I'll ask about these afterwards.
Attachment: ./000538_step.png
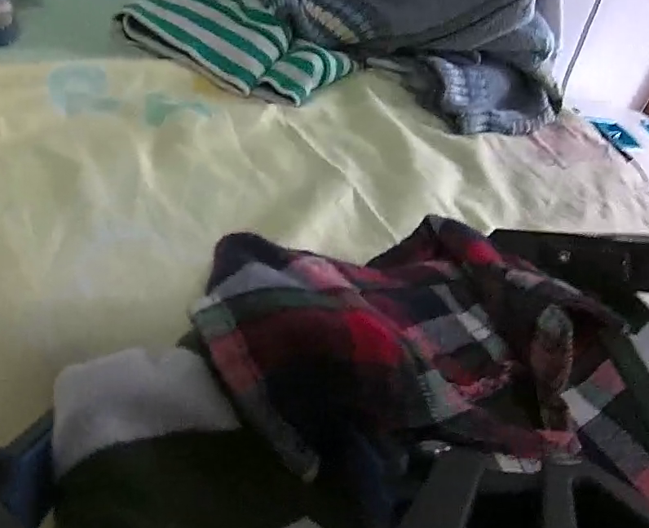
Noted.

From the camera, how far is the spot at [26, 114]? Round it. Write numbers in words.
Twenty-seven centimetres
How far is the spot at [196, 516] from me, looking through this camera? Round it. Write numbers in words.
Eleven centimetres
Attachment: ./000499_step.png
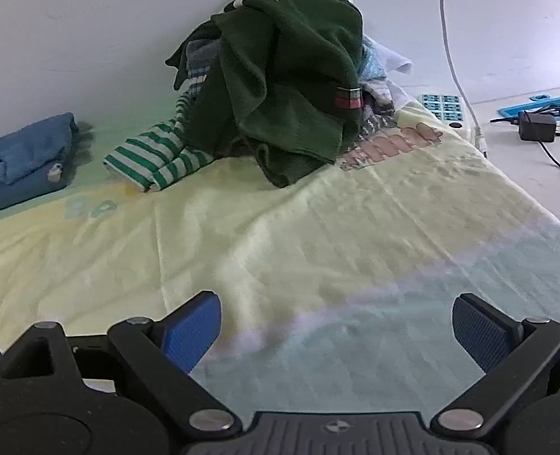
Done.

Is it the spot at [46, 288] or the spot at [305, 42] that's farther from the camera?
The spot at [305, 42]
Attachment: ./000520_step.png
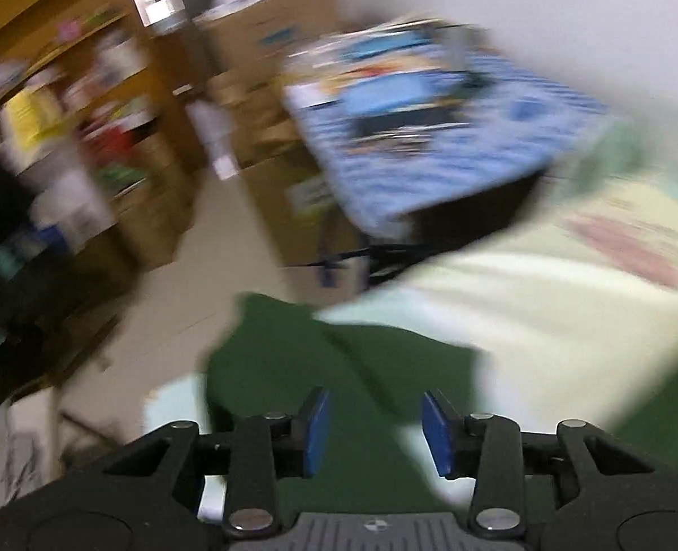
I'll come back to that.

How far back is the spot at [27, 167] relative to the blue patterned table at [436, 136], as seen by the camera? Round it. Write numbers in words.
Seventy-two centimetres
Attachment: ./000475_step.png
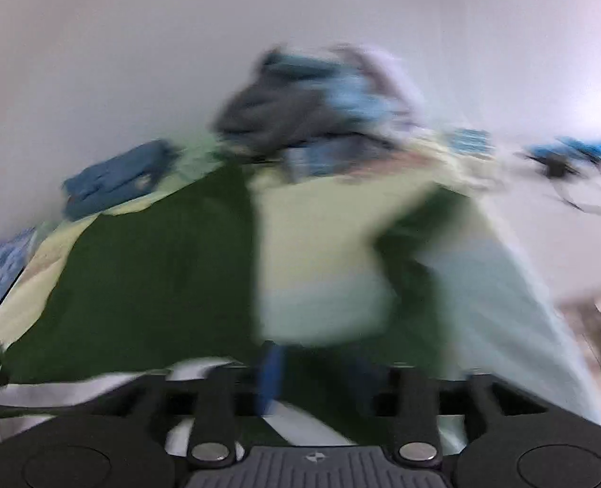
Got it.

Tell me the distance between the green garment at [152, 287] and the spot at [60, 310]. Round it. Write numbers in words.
Sixteen centimetres
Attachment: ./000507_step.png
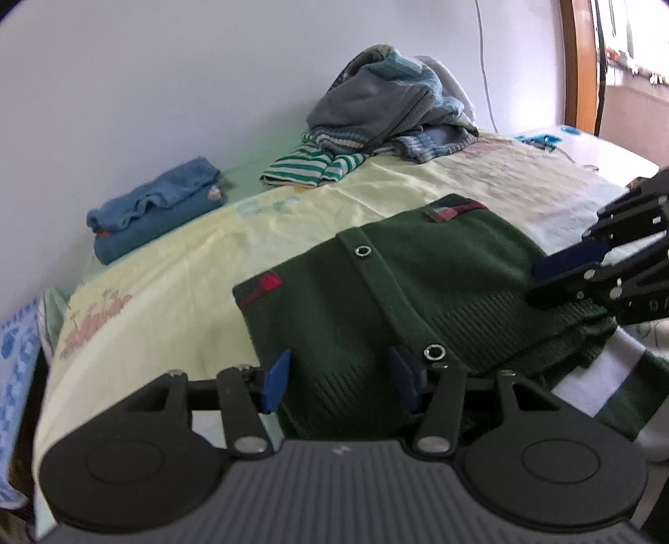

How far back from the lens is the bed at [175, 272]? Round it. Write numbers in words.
Thirty-two centimetres
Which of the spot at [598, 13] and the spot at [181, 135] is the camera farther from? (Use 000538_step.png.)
The spot at [598, 13]
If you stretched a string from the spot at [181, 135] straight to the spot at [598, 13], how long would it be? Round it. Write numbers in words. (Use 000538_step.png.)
One hundred centimetres
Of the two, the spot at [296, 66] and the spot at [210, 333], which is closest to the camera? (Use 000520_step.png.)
The spot at [296, 66]
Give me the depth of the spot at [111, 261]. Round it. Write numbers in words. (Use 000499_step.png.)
Forty centimetres
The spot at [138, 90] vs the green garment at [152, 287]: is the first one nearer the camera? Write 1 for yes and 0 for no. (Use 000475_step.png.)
0
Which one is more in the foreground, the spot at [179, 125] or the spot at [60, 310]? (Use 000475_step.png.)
The spot at [60, 310]
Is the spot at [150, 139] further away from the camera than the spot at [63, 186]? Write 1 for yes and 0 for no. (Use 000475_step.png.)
1
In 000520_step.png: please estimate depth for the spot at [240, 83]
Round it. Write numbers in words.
One hundred thirteen centimetres
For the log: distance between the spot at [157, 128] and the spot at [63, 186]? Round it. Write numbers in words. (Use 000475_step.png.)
Twenty-six centimetres
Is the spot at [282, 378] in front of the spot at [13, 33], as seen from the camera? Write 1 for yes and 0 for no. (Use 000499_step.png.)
1
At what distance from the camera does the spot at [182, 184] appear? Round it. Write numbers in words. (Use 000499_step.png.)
Forty-nine centimetres
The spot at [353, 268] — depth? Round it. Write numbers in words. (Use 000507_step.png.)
Twenty centimetres
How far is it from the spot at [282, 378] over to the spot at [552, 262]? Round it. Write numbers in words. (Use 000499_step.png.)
Twenty-three centimetres
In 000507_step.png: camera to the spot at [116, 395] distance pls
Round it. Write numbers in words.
Nineteen centimetres
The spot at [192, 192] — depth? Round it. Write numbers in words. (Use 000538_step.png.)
Twenty-seven centimetres
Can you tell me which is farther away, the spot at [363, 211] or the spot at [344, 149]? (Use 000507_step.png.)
The spot at [344, 149]
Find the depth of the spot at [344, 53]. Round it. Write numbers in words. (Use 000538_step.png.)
Forty-two centimetres
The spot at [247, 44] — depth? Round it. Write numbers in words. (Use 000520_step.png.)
One hundred five centimetres
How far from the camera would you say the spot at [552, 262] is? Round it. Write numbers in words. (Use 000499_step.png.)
Twenty-nine centimetres
